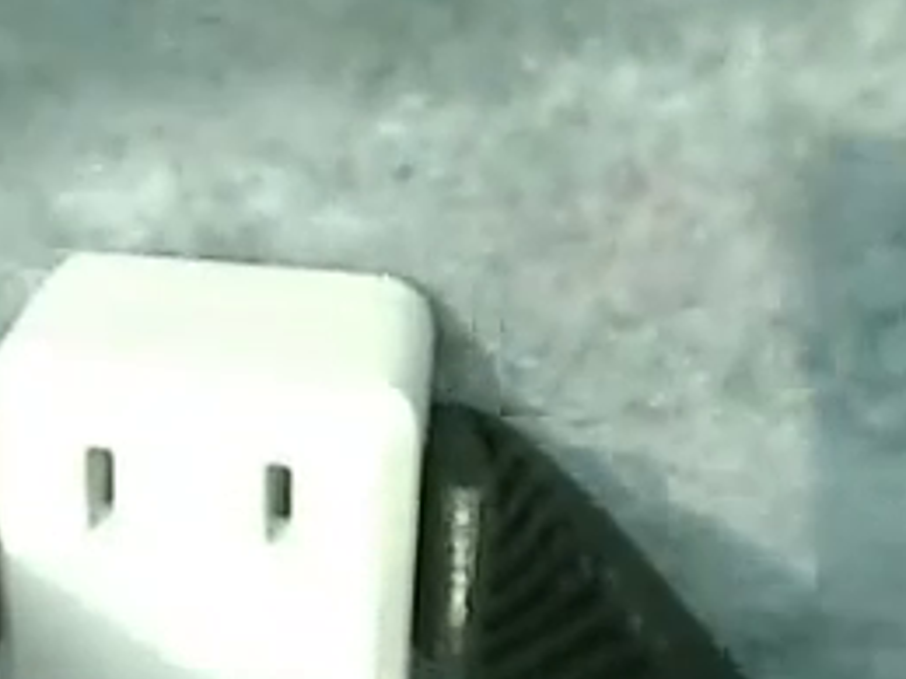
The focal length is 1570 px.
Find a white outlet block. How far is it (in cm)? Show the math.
Pixel: (201, 428)
Endpoints: (6, 596), (407, 626)
Size in pixels = sqrt((407 - 6)^2 + (626 - 596)^2) = 402 px
Real size ≈ 2.7 cm
Distance from the camera = focal length * real size / size in pixels = 1570 * 2.7 / 402 = 10.5 cm
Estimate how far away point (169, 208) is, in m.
0.120
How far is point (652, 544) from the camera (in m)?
0.124
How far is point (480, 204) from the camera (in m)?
0.117
